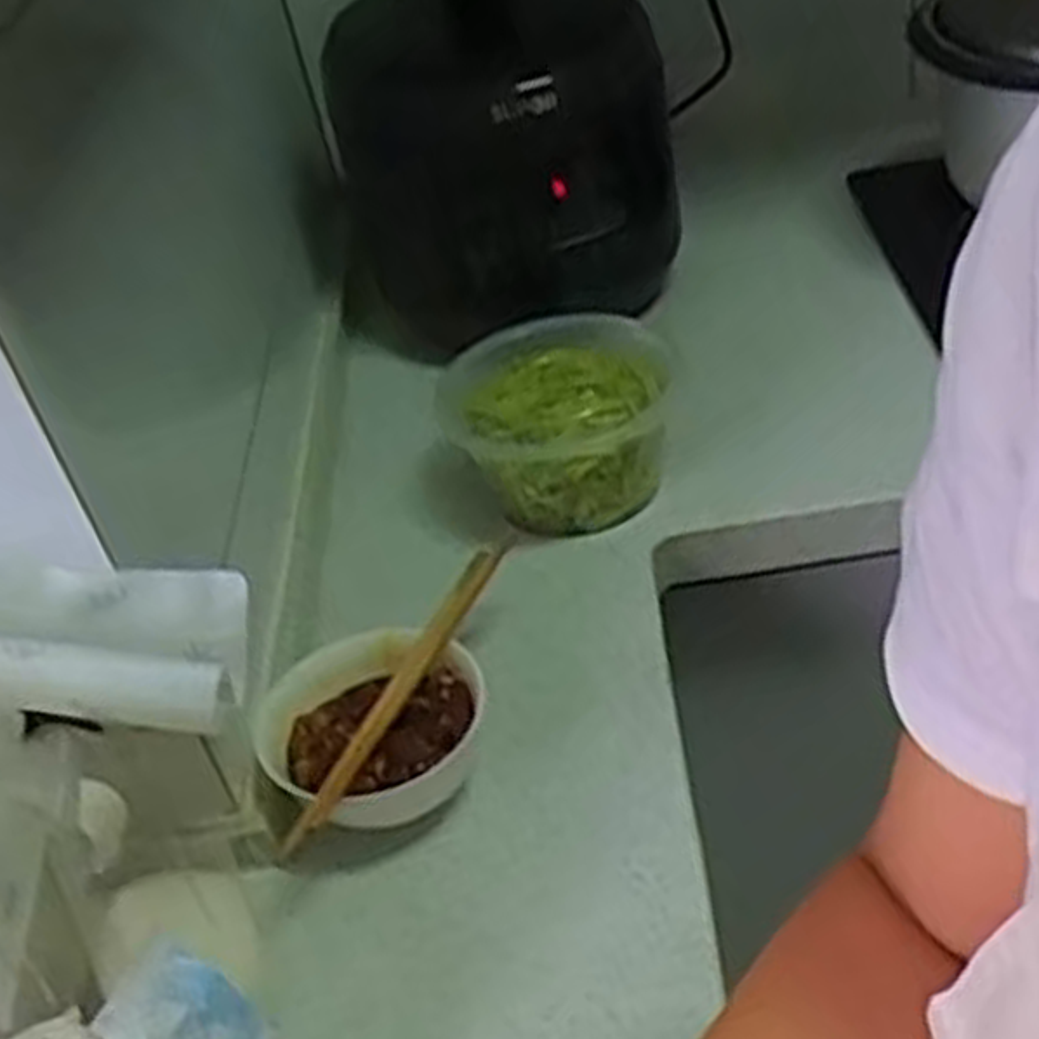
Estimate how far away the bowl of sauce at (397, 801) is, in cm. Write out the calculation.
Endpoints: (255, 729), (479, 729)
Real size: about 12.7 cm
Size in the image = 479 - 255 = 224 px
Focal length: about 1320 px
Distance from the camera = focal length * real size / size in the image = 1320 * 12.7 / 224 = 74.8 cm
